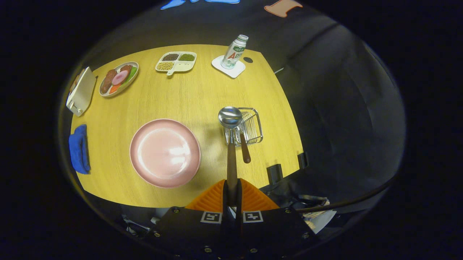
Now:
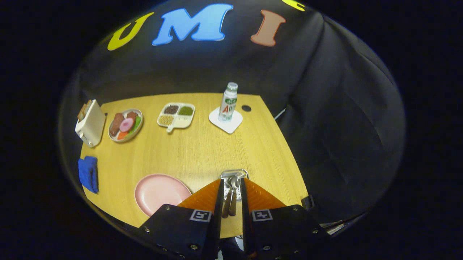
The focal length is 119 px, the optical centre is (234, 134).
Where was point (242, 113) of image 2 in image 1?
[245, 63]
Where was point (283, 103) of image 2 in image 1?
[282, 63]
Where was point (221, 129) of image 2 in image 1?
[224, 74]
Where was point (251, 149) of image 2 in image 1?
[253, 96]
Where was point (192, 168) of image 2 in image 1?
[196, 111]
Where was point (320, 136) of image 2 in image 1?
[315, 99]
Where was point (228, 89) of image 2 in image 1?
[238, 38]
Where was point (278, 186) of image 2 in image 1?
[277, 135]
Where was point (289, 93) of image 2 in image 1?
[291, 55]
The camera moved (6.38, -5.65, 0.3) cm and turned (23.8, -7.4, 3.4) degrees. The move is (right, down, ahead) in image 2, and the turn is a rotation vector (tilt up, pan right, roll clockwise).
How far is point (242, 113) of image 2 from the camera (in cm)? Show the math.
Same point in image 1: (245, 63)
Lens distortion: too large to triangulate
Estimated depth: about 61.4 cm
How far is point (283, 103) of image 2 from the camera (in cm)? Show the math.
Same point in image 1: (282, 63)
Lens distortion: too large to triangulate
Estimated depth: about 86.0 cm
